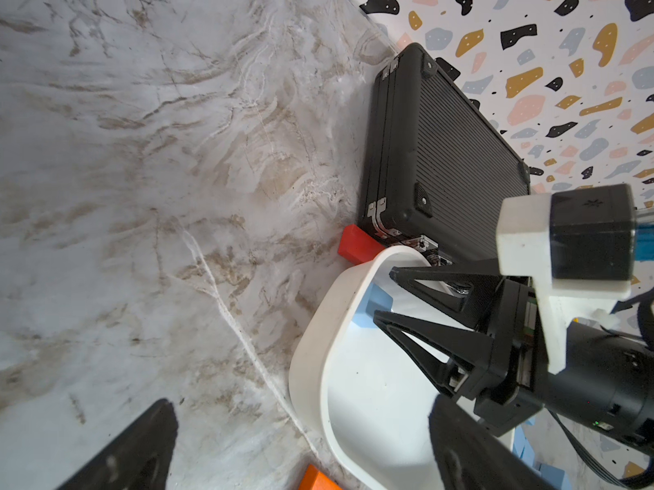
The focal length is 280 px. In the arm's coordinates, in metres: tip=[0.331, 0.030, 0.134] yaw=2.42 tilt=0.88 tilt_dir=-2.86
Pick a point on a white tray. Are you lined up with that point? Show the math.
White tray: pixel (363, 395)
Where the gripper would land if it went straight down: (210, 366)
Offset right in the picture ≈ 0.142 m
Offset up in the picture ≈ -0.035 m
Picture right, in the arm's axes = (cos(yaw), sin(yaw)) = (cos(2.42), sin(2.42)) = (-0.751, 0.661)
Picture up, in the arm's axes = (-sin(yaw), cos(yaw)) = (-0.661, -0.751)
Move = offset right * picture right + offset up * picture up = 0.142 * (-0.751, 0.661) + (-0.035) * (-0.661, -0.751) = (-0.084, 0.120) m
New position = tip + move = (0.331, 0.030) + (-0.084, 0.120) = (0.247, 0.150) m
Length of the move = sqrt((-0.084)^2 + 0.120^2) = 0.146 m
Lined up (within 0.02 m)? 0.146 >= 0.02, so no
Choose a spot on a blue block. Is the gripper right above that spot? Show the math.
Blue block: pixel (377, 300)
Where the gripper would land if it went straight down: (210, 366)
Offset right in the picture ≈ 0.125 m
Offset up in the picture ≈ 0.045 m
Picture right, in the arm's axes = (cos(yaw), sin(yaw)) = (cos(2.42), sin(2.42)) = (-0.751, 0.661)
Picture up, in the arm's axes = (-sin(yaw), cos(yaw)) = (-0.661, -0.751)
Move = offset right * picture right + offset up * picture up = 0.125 * (-0.751, 0.661) + 0.045 * (-0.661, -0.751) = (-0.124, 0.049) m
New position = tip + move = (0.331, 0.030) + (-0.124, 0.049) = (0.207, 0.079) m
Length of the move = sqrt((-0.124)^2 + 0.049^2) = 0.133 m
Lined up (within 0.02 m)? 0.133 >= 0.02, so no
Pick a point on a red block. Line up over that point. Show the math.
Red block: pixel (357, 249)
Where the gripper would land if it went straight down: (210, 366)
Offset right in the picture ≈ 0.128 m
Offset up in the picture ≈ 0.092 m
Picture right, in the arm's axes = (cos(yaw), sin(yaw)) = (cos(2.42), sin(2.42)) = (-0.751, 0.661)
Picture up, in the arm's axes = (-sin(yaw), cos(yaw)) = (-0.661, -0.751)
Move = offset right * picture right + offset up * picture up = 0.128 * (-0.751, 0.661) + 0.092 * (-0.661, -0.751) = (-0.157, 0.016) m
New position = tip + move = (0.331, 0.030) + (-0.157, 0.016) = (0.174, 0.046) m
Length of the move = sqrt((-0.157)^2 + 0.016^2) = 0.158 m
Lined up already (within 0.02 m)? 0.158 >= 0.02, so no
